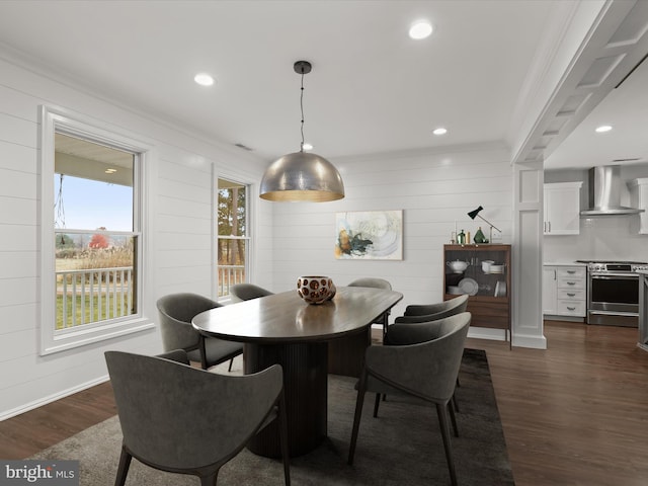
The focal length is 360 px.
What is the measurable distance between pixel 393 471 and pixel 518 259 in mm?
3481

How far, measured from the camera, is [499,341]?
4.66m

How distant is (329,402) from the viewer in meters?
2.82

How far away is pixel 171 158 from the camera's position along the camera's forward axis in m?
4.04

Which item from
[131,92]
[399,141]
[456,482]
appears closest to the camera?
[456,482]

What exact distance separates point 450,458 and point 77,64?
3.72 meters

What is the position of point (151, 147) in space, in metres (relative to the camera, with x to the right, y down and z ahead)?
(-1.82, -1.01, 3.77)

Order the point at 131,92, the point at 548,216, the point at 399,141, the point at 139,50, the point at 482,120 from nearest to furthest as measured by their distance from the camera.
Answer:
the point at 139,50 → the point at 131,92 → the point at 482,120 → the point at 399,141 → the point at 548,216

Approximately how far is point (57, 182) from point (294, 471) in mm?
2998

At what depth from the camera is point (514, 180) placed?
4590 millimetres

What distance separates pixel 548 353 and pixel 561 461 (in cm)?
245

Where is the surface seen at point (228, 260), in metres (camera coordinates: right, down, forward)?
(-1.40, 0.26, 5.22)

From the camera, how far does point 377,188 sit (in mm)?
5414

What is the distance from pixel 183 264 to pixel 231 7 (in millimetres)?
2851

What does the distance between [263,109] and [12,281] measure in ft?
8.44

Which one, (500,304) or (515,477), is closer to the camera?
(515,477)

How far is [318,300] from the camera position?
8.63 ft

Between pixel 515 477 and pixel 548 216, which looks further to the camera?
pixel 548 216

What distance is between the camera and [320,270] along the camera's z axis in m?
5.73

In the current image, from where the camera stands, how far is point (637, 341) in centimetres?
468

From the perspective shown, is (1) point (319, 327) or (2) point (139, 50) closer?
(1) point (319, 327)

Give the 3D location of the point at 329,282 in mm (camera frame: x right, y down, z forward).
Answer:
(42, 301, 2695)

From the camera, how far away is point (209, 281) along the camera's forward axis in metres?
4.57
